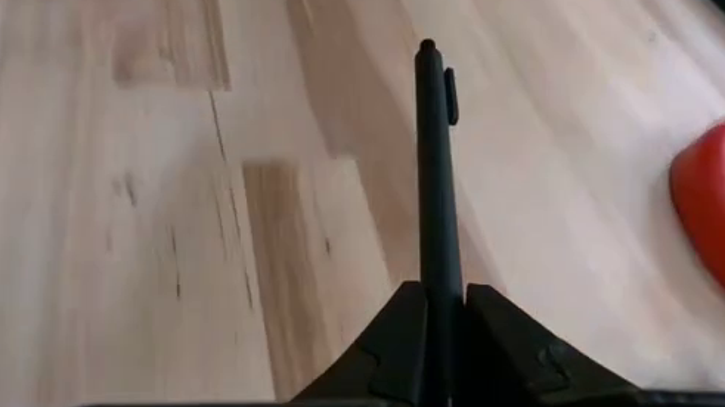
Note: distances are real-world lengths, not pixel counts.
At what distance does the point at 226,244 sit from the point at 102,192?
4.4 centimetres

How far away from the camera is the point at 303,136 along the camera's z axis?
199 mm

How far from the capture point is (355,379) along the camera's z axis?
0.063m

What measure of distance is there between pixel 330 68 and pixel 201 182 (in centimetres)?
8.8

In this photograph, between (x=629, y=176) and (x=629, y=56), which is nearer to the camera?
(x=629, y=176)

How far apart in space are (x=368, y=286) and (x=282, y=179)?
5.3 centimetres

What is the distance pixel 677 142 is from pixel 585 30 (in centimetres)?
10.1

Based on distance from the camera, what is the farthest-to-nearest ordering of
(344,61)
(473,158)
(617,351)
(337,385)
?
(344,61) > (473,158) > (617,351) > (337,385)

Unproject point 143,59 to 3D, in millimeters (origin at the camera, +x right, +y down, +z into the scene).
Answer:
(-89, -59, 205)

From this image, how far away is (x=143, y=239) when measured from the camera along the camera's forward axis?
0.515ft

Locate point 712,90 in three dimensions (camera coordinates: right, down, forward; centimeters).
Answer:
(23.6, -7.6, 30.7)

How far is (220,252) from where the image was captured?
0.160 metres

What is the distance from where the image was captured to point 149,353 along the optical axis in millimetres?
137

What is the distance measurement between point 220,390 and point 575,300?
0.427ft

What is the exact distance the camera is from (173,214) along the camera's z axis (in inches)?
6.49

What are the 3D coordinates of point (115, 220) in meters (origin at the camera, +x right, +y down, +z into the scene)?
(-0.078, 0.006, 0.159)

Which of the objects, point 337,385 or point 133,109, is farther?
point 133,109

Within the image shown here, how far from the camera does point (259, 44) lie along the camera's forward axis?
228 millimetres

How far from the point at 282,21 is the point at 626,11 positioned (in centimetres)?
26.5

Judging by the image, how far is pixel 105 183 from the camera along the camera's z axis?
0.166 meters

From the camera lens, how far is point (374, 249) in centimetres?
17.3

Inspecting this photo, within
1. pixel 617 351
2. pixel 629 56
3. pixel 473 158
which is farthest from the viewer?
pixel 629 56

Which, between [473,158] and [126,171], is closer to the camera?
[126,171]
